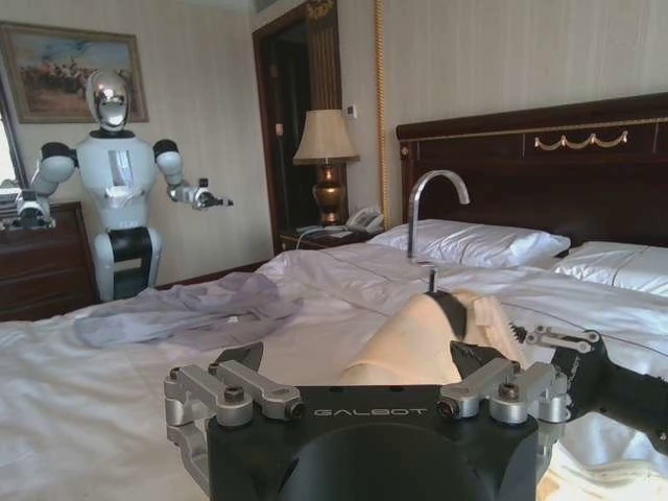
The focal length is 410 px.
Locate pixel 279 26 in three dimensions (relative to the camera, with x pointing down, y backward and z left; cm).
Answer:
(-177.4, -315.6, 44.0)

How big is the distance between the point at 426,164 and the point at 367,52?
829 mm

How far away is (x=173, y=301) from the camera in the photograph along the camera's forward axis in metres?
1.25

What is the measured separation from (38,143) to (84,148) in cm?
157.5

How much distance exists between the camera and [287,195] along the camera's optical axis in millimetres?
3846

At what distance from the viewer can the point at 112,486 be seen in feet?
1.95

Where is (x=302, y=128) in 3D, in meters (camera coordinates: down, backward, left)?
(-1.144, -3.694, 0.305)

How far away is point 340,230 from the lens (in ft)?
8.23

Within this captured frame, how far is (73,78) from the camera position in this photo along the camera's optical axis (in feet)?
9.19

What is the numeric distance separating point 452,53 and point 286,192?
211.6 cm

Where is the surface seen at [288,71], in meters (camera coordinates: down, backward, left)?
(-1.611, -3.572, 0.414)

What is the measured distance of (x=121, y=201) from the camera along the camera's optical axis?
1676mm

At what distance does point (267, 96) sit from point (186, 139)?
0.80 meters

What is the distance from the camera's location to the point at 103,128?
1.62m

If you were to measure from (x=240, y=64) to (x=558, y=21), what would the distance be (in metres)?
2.62

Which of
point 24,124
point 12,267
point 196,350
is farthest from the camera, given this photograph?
point 24,124

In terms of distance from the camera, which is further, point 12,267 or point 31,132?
point 31,132

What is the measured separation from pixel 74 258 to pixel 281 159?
1852mm

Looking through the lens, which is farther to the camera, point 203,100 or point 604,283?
point 203,100

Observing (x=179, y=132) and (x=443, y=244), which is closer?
(x=443, y=244)

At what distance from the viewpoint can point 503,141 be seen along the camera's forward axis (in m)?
1.87

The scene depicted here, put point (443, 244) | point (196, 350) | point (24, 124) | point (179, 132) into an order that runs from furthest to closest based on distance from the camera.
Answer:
point (179, 132) > point (24, 124) > point (443, 244) > point (196, 350)

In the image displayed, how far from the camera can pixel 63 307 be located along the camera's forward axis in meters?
2.60
